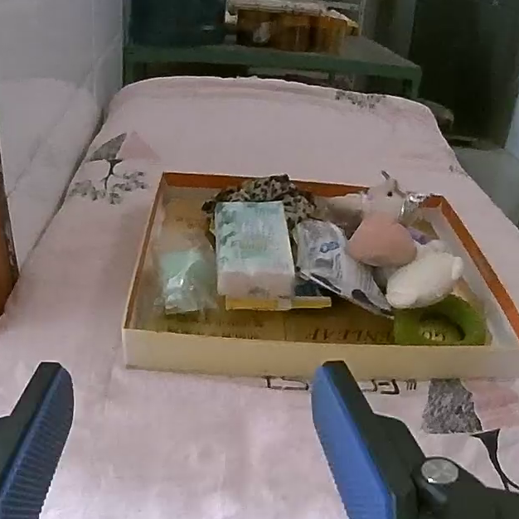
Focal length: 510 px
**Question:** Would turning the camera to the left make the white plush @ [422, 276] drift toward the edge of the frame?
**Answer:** Yes.

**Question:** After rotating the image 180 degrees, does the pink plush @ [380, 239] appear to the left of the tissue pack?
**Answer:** Yes.

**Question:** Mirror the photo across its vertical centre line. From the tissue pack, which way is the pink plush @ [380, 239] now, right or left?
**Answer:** Left.

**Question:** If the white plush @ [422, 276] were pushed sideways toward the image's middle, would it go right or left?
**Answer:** Left.

